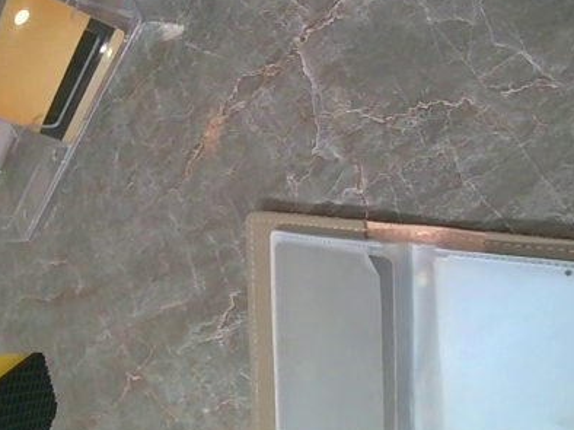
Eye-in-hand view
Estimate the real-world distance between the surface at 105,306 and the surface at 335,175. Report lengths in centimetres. 18.8 cm.
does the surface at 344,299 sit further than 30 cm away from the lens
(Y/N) N.
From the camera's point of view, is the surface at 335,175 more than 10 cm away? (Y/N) Y.
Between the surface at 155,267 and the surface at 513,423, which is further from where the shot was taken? The surface at 155,267.
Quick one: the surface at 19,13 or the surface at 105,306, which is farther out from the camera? The surface at 105,306.
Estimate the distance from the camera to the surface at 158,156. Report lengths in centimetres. 28.4 cm.
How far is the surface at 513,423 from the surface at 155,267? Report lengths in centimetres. 18.9 cm.
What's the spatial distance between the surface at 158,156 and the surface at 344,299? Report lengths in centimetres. 13.3 cm.
